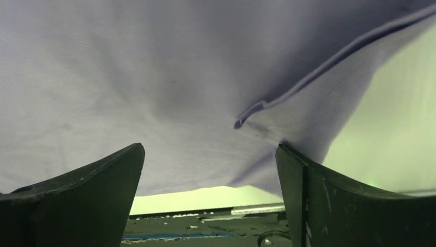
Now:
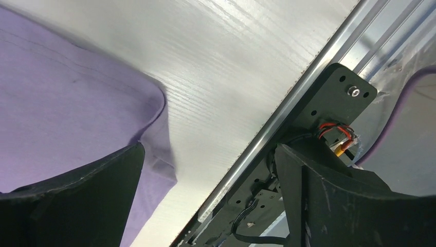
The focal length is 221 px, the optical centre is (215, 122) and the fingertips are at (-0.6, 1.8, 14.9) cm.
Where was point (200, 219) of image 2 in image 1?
[233, 212]
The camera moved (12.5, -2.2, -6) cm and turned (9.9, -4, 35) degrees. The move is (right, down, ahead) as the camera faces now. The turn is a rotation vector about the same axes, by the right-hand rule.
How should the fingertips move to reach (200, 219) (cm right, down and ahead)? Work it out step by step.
Match in image 1: (233, 212)
Lens distortion: small
Corrected for the turn = (233, 212) rotated by (-9.9, 4, -35) degrees = (315, 225)
Disparity in x = 315 − 200 = 115 px
Pixels from centre = 315 − 215 = 100 px
Depth = (focal length × move right − pixels from centre × move ahead) ÷ disparity = (221 × 12.5 − 100 × (-6)) ÷ 115 = (2762.5 − (-600)) ÷ 115 = 3362.5 ÷ 115 = 29.2 cm
Right of the camera = (x − centre x) × depth ÷ focal length = (200 − 215) × 29.2 ÷ 221 = -2.0 cm
Down from the camera = (y − centre y) × depth ÷ focal length = (219 − 122) × 29.2 ÷ 221 = 12.8 cm
Offset = (right, down, depth) − fingertips = (-2.0, 12.8, 29.2) − (-0.6, 1.8, 14.9) = (-1.4, 11.0, 14.3) cm
Would the fingertips close on that exact spot? no
